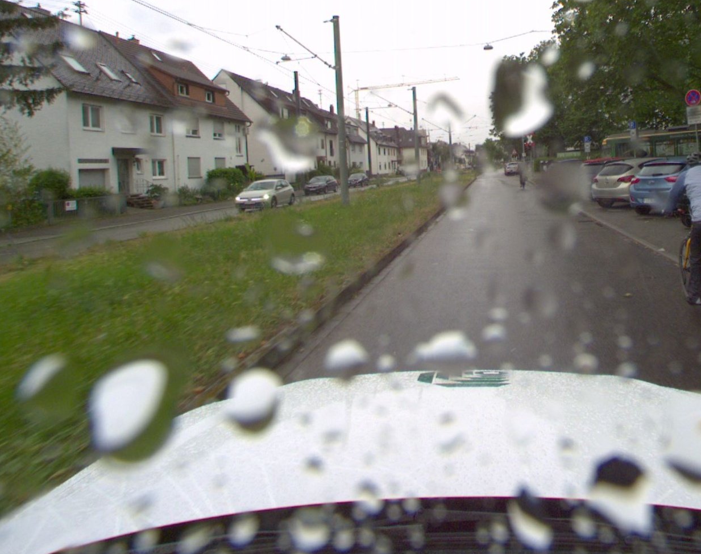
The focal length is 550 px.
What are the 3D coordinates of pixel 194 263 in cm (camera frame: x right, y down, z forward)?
(-214, -24, 852)

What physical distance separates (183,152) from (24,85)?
15912 millimetres

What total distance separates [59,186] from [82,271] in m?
23.9

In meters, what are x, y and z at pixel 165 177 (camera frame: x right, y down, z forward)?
(-11.89, -6.60, 38.72)

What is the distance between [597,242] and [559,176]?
2441cm

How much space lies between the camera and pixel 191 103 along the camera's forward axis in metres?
41.3

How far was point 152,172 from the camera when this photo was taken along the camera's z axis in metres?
37.2

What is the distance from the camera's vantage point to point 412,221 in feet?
44.5

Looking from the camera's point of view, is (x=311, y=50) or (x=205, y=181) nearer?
(x=311, y=50)

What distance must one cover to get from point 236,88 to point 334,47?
40492mm

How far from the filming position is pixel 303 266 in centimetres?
768

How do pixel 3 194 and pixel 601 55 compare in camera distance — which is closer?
pixel 3 194

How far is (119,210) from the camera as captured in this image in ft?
98.0

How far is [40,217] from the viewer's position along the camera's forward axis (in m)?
25.4

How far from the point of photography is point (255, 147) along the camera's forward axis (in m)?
57.6

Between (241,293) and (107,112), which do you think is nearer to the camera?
(241,293)

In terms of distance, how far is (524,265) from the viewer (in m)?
8.18

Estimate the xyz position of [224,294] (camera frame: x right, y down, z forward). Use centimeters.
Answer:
(-128, 15, 636)

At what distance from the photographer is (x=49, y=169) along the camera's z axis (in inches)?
1152

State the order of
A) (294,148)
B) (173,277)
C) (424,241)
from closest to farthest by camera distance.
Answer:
(173,277) → (424,241) → (294,148)

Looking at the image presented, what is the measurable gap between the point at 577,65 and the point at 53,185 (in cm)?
2612

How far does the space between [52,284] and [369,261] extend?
3.80 metres

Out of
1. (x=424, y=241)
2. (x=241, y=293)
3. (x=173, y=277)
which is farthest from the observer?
(x=424, y=241)
